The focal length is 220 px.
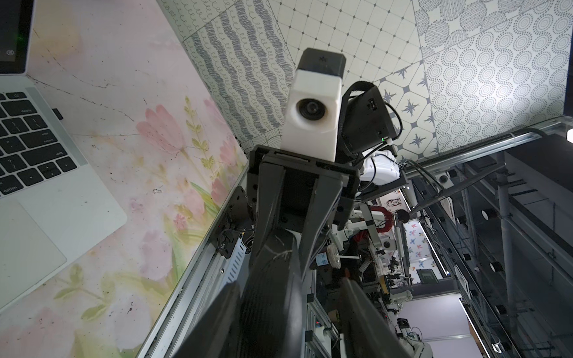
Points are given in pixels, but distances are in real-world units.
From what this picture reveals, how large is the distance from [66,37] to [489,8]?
2.986ft

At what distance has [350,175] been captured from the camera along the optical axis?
0.197 metres

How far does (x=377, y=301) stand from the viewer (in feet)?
9.582

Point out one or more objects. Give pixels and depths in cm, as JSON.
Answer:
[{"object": "wireless mouse receiver", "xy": [57, 113], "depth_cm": 30.3}]

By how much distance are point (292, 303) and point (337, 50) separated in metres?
0.695

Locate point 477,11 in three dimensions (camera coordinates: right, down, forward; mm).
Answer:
(492, -406, 547)

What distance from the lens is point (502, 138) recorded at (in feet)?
2.274

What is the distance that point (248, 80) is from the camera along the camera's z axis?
2.376ft

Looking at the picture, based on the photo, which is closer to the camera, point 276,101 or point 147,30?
point 147,30

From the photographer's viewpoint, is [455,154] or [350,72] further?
[455,154]

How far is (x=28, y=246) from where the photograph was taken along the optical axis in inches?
9.69

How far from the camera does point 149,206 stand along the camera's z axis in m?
0.395

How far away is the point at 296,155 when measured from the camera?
19.9 centimetres

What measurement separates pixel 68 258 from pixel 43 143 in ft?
0.451

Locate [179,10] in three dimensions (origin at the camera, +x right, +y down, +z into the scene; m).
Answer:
(-0.320, -0.476, 0.652)

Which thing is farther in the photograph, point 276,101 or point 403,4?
point 276,101

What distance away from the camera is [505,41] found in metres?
0.572

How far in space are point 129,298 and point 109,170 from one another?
0.180 m
